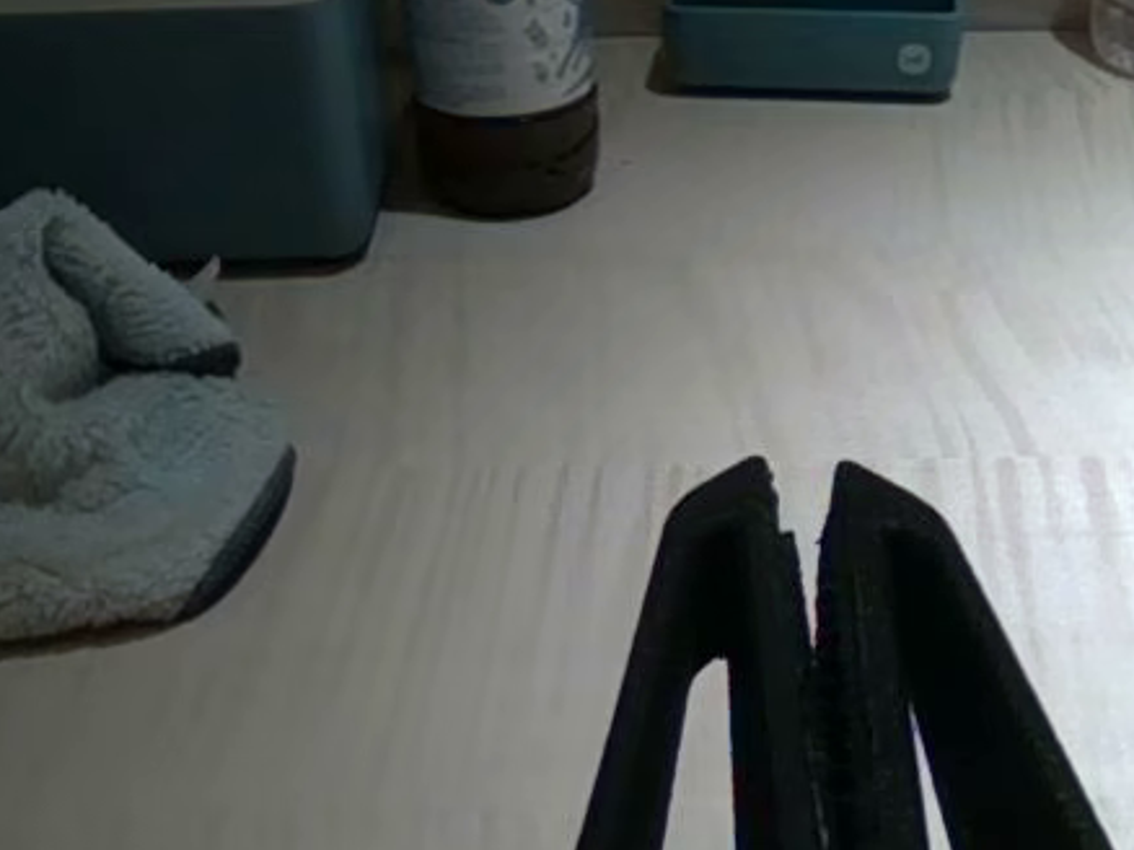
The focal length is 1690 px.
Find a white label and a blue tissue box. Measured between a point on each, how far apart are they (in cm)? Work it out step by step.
White label: at (490, 11), depth ≈ 53.3 cm
Blue tissue box: at (120, 55), depth ≈ 50.3 cm
Gap across the image ≈ 11.1 cm
Depth gap = 53.3 - 50.3 = 3.0 cm
Total distance = √(gap across the image² + depth gap²) = √(11.1² + 3.0²) = 11.5 cm
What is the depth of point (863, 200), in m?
0.590
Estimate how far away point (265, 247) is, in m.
0.544
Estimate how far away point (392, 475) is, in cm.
46.1
